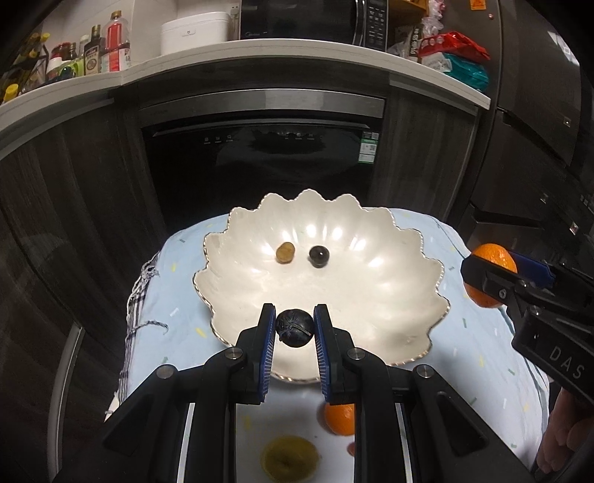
- 3D dist point 153,280 to point 277,99: 42 centimeters
- point 121,147 z-depth: 38 centimeters
- point 277,99 camera depth: 40 centimeters
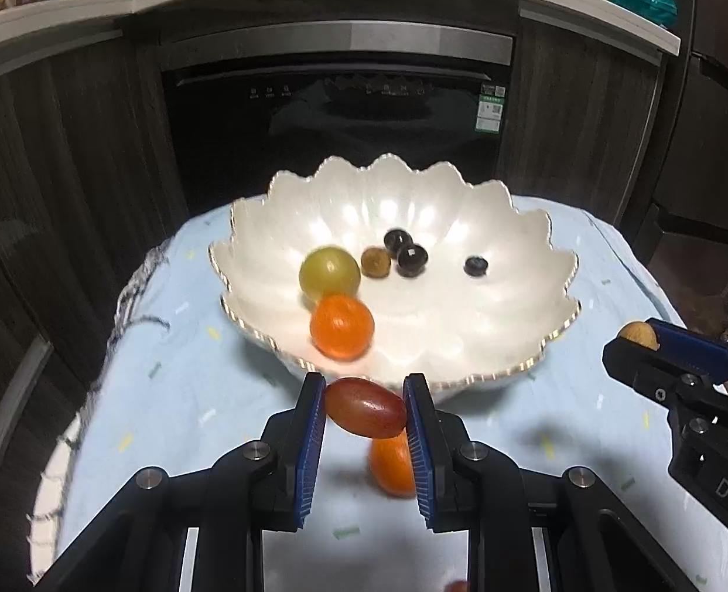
- 3D dist point 292,227 to point 563,218: 33 centimeters
- point 224,132 z-depth: 54 centimeters
- point 563,218 camera depth: 40 centimeters
